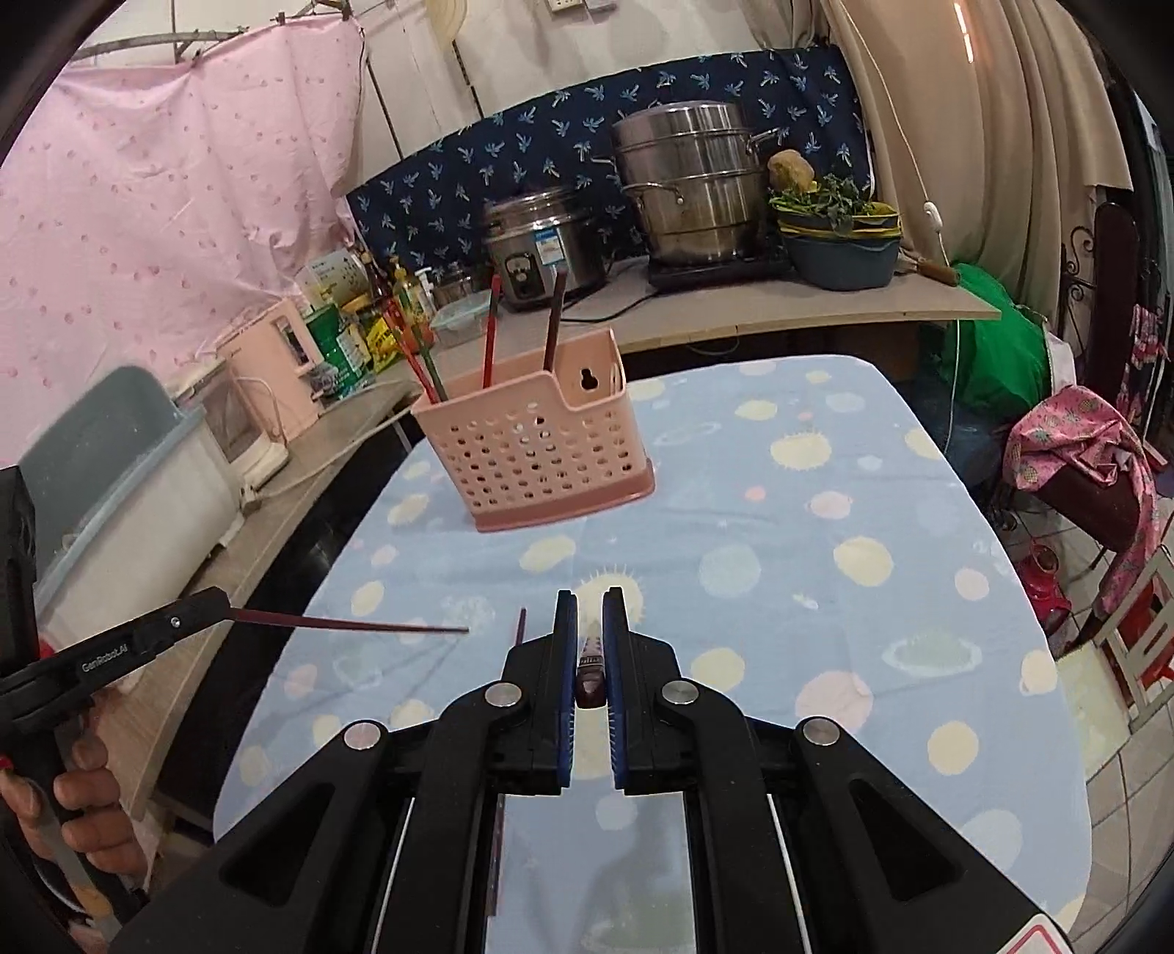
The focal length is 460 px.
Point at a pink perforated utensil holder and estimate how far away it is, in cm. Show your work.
Location: (529, 456)
Edges: (508, 358), (559, 519)
Size in the image = √((559 − 508)² + (519 − 358)²) = 169 px
Real size ≈ 15.9 cm
Distance from the camera = focal length × real size / size in the image = 460 × 15.9 / 169 = 43.3 cm
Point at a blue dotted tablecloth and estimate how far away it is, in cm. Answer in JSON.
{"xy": [808, 558], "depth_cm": 30.7}
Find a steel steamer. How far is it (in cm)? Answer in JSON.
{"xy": [690, 184], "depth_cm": 64.7}
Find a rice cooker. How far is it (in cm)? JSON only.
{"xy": [544, 243], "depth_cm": 84.1}
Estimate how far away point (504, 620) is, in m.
0.35
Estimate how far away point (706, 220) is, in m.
0.69
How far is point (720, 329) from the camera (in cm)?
62.2
